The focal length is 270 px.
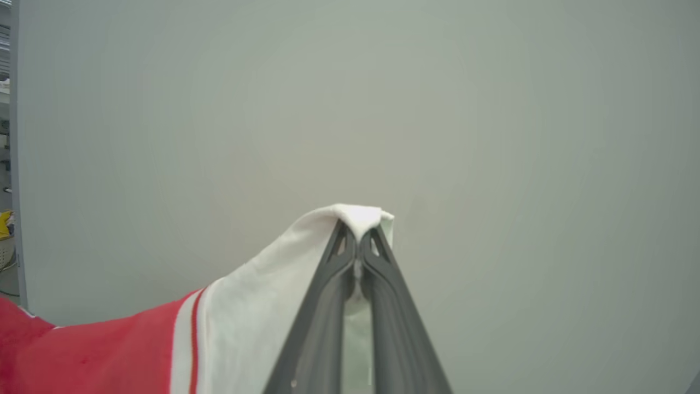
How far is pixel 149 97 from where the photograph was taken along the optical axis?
0.41 metres

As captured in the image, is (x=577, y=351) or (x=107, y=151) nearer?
(x=577, y=351)

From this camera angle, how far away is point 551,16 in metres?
0.30

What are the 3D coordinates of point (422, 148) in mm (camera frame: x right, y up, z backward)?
(93, 61, -343)

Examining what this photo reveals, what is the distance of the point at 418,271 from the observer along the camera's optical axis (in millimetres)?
365

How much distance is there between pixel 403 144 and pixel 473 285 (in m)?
0.21

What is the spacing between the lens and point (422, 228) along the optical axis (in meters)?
0.36

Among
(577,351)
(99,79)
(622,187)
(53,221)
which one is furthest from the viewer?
(53,221)

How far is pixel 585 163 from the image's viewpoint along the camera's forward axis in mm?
310

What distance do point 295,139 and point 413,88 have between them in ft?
0.55

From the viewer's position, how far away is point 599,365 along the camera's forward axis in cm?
33.9

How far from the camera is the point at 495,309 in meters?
0.35

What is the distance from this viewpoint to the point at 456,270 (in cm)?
35.5

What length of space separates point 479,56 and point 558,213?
21.3cm

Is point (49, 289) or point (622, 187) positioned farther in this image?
point (49, 289)

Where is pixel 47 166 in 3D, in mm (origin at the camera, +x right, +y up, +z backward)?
(-567, 57, -478)

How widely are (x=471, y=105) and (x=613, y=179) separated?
7.35 inches

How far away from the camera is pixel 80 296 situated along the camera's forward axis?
511 millimetres

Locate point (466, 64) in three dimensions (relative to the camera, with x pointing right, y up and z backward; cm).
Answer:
(14.1, 15.9, -32.2)

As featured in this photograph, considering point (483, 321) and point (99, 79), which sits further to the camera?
point (99, 79)

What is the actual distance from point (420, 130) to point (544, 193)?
169 mm

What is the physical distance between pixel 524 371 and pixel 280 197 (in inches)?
16.29

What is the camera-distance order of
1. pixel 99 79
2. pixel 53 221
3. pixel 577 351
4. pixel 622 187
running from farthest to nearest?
pixel 53 221
pixel 99 79
pixel 577 351
pixel 622 187
